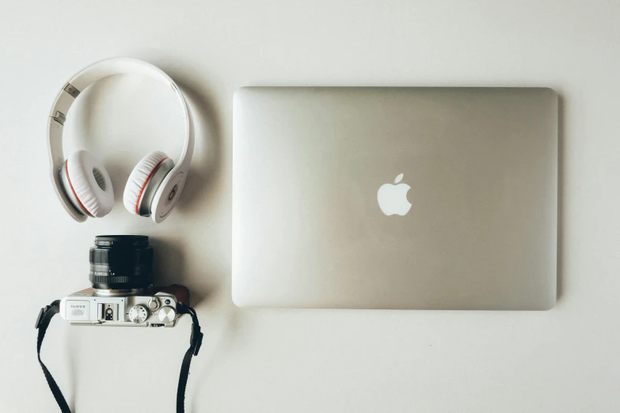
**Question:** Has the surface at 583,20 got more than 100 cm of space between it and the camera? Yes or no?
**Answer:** no

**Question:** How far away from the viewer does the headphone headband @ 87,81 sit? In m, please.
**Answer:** Close to 0.487 m.

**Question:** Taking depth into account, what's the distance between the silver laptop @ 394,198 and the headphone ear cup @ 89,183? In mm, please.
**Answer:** About 326 mm, straight-line.

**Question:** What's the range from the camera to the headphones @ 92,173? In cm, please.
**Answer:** Somewhere near 46.2 cm.

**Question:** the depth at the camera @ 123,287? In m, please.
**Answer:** 0.449 m.

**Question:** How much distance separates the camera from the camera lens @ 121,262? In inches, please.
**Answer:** I'd say 17.7 in.

